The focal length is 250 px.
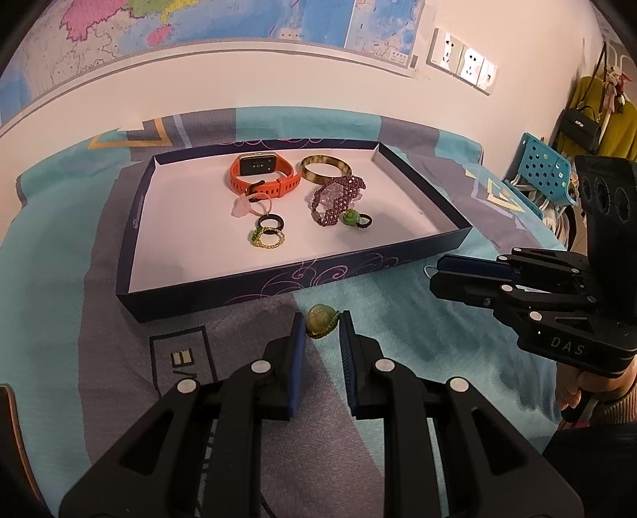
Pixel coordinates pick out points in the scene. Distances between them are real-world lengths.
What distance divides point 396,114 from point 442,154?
16.7 cm

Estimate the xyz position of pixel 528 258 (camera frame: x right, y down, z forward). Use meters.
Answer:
(0.149, 0.001, 0.128)

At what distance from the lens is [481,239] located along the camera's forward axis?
25.5 centimetres

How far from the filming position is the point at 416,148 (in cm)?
45.2

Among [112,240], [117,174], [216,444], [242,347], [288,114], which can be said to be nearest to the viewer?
[216,444]

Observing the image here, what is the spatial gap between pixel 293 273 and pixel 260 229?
5.7 centimetres

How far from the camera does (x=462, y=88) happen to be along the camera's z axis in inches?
15.28

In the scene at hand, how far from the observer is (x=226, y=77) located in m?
0.259

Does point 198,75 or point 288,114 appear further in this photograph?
point 288,114

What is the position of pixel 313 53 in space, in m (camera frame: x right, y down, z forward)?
(-0.011, -0.305, 0.274)

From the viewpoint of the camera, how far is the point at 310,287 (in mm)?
171

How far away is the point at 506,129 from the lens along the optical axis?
0.524 metres

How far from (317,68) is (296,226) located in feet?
0.916

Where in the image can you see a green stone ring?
[320, 320]

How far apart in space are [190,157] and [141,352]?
208mm

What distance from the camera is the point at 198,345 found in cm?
12.6

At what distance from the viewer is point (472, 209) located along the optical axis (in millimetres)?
300

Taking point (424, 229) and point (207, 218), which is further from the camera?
point (424, 229)
